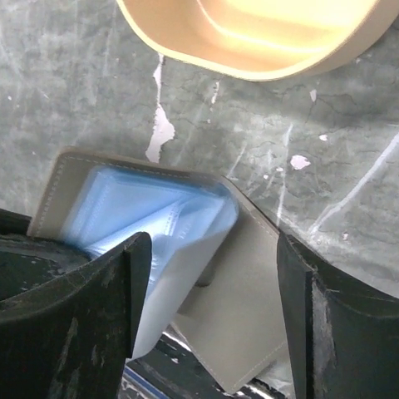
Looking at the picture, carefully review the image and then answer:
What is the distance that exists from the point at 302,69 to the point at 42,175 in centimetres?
23.9

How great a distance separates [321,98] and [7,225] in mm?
145

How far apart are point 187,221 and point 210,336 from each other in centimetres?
9.1

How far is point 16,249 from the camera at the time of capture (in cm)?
15.6

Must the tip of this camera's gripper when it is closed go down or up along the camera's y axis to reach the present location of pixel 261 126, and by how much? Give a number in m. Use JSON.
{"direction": "up", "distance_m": 0.051}

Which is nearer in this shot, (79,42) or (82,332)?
(82,332)

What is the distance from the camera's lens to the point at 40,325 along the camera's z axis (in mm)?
65

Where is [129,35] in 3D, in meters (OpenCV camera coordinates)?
(-0.037, -0.087, 0.194)

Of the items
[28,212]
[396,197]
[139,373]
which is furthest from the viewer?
[28,212]

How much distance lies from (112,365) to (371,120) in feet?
0.401

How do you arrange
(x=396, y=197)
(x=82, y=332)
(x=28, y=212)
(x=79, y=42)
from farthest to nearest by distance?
1. (x=28, y=212)
2. (x=79, y=42)
3. (x=396, y=197)
4. (x=82, y=332)

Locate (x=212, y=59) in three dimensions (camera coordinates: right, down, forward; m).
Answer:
(0.005, -0.049, 0.126)

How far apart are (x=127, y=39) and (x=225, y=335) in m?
0.175

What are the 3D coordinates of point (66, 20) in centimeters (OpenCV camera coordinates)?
(-7.9, -10.7, 22.0)

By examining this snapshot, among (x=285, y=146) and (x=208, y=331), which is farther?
(x=208, y=331)

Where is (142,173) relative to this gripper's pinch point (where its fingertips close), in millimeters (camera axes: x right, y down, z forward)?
(-29, -29, 3)

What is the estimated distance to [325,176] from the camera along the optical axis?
15.1 centimetres

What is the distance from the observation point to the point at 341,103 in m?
0.138

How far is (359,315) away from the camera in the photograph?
0.058 meters

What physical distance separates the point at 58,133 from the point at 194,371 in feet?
0.616

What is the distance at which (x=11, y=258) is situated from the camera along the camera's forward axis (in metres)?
0.157

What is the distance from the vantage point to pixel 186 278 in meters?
0.182

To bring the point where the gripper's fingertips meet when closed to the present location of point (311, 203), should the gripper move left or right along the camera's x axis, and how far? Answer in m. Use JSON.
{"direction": "right", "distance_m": 0.044}

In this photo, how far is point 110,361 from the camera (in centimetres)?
10.0

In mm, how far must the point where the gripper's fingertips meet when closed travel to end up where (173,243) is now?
28

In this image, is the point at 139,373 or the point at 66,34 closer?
the point at 66,34

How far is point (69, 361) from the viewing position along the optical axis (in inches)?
2.97
